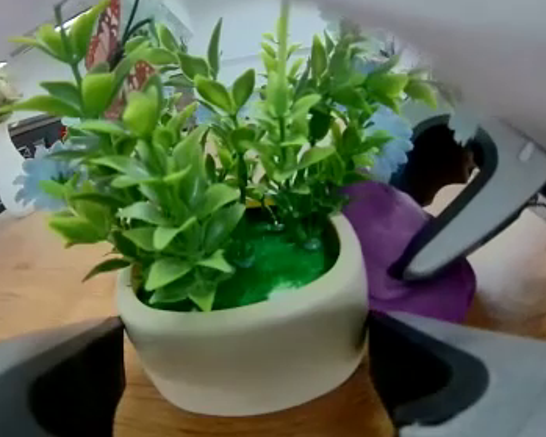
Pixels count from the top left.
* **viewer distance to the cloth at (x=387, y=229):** 11.8 cm
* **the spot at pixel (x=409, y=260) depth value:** 11.6 cm
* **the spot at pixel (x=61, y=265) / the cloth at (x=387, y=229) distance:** 32.1 cm
